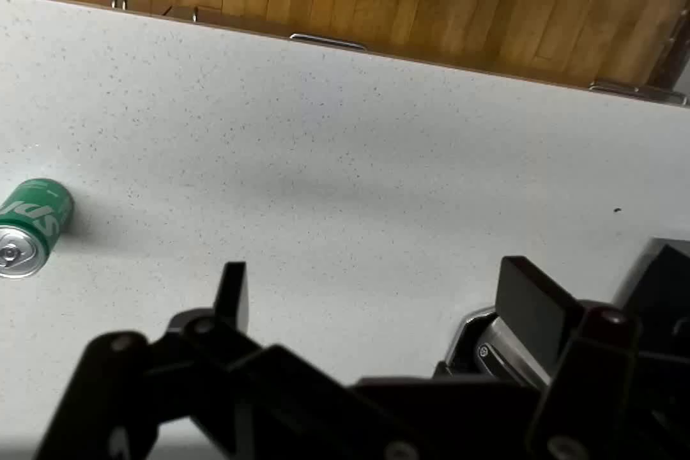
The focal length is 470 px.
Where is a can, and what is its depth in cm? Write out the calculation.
Position in the image: (18, 235)
Edges: (0, 207), (51, 250)
Size in pixels = √((51 - 0)² + (250 - 207)²) = 67 px
True size ≈ 5.8 cm
Depth = focal length · true size / size in pixels = 470 · 5.8 / 67 = 40.7 cm
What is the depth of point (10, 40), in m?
0.413
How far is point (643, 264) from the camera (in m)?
0.672
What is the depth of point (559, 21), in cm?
125.6
